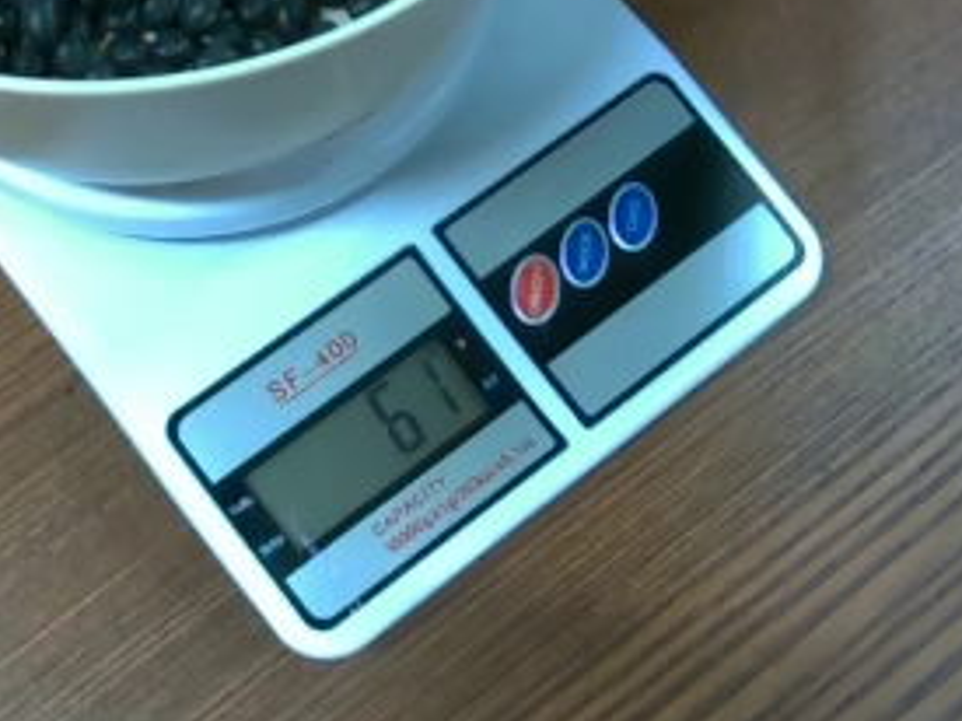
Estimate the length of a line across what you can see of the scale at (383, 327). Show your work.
Actual size ≈ 15.0 cm
Edges: (108, 405), (631, 12)
Size in the image = √((631 − 108)² + (405 − 12)²) = 654 px
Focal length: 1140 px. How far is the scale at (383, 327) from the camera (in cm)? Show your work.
Depth = focal length × actual size ÷ size in the image = 1140 × 15.0 ÷ 654 = 26.1 cm
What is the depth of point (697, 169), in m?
0.26
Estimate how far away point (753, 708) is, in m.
0.25
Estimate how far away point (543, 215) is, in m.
0.25
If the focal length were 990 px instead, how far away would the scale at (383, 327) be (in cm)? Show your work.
Depth = focal length × actual size ÷ size in the image = 990 × 15.0 ÷ 654 = 22.7 cm
